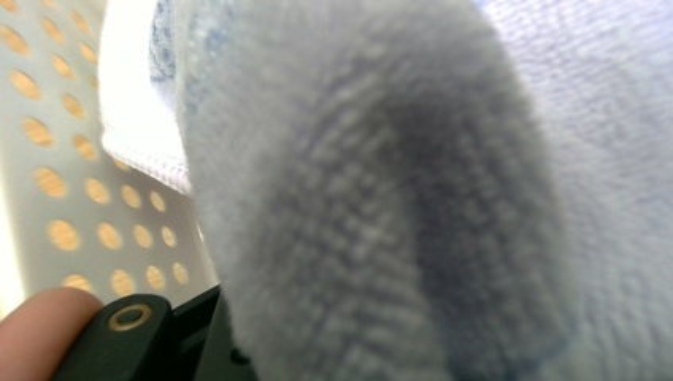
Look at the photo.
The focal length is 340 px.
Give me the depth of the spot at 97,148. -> 0.104 m.
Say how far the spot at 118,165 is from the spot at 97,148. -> 0.008 m.
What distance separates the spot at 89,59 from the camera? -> 0.121 m.
